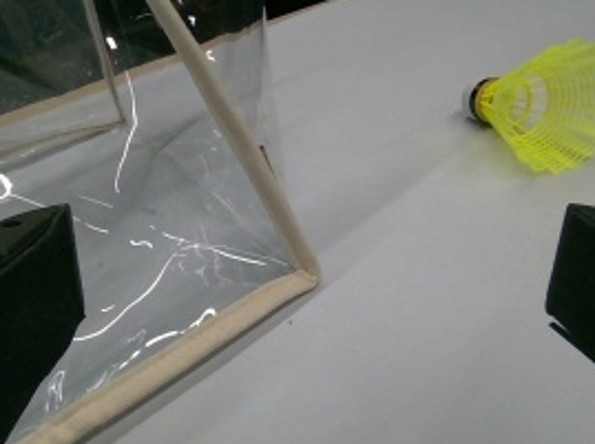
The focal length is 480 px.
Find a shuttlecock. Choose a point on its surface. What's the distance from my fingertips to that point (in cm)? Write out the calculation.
Where the fingertips would meet: pixel (324, 229), depth ≈ 11.2 cm
Shuttlecock: pixel (551, 104), depth ≈ 26.1 cm
Ahead = object depth - fingertip depth = 26.1 - 11.2 = 14.9 cm
Right of the fingertips ≈ 13.8 cm
Down from the fingertips ≈ -6.6 cm
Total distance = √(ahead² + right² + down²) = √(14.9² + 13.8² + (-6.6)²) = 21.4 cm
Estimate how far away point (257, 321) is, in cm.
19.2
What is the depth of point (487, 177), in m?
0.254
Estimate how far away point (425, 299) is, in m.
0.191
